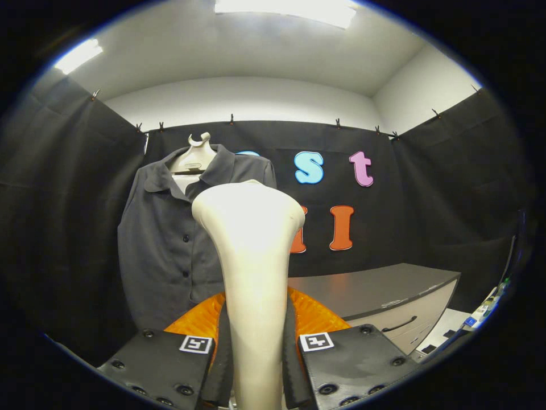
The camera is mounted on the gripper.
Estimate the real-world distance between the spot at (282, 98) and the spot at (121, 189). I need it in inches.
Straight line: 77.4 inches.

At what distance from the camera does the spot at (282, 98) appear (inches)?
It's 73.3 inches away.

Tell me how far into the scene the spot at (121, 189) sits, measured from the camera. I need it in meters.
Somewhere near 0.953 meters.

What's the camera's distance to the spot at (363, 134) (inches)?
Estimated at 54.7 inches.

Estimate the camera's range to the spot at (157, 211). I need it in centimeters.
Somewhere near 43.2 centimeters.

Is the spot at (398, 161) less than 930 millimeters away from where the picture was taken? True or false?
False

